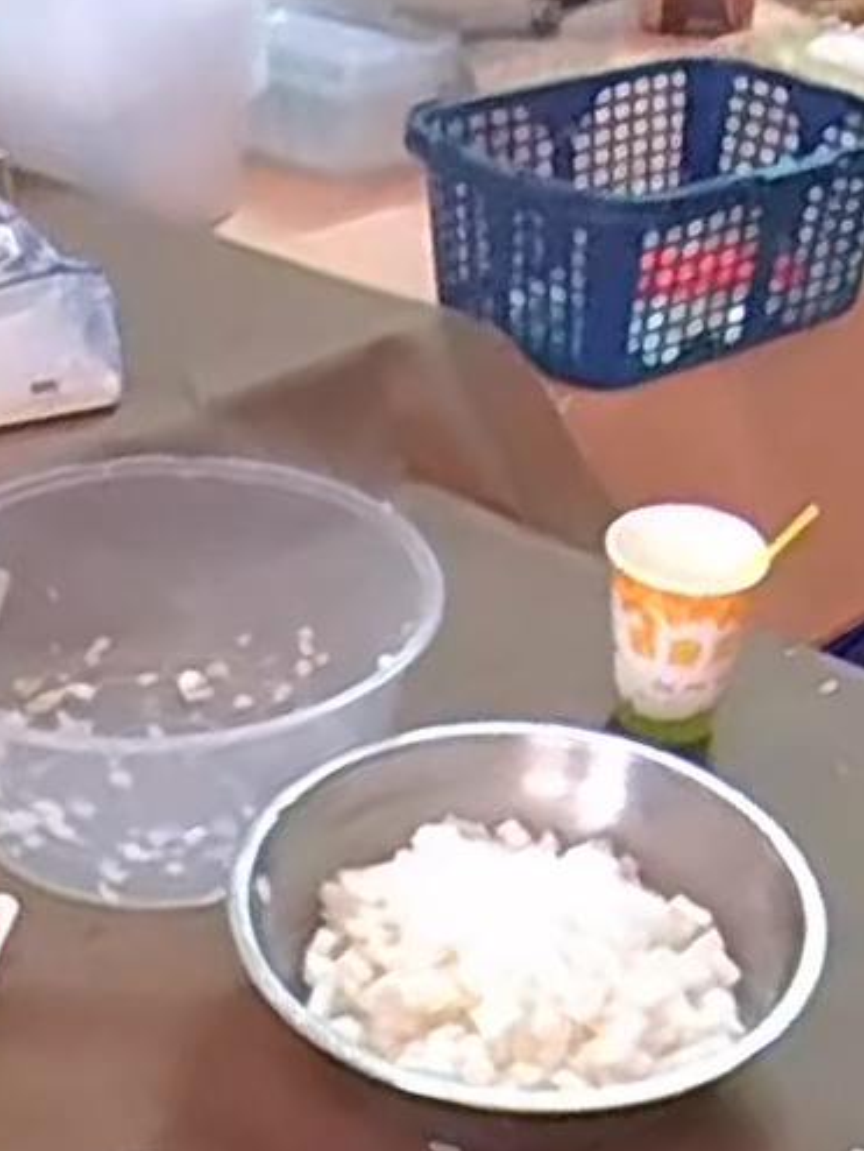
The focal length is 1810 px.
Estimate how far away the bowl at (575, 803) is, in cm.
66.6
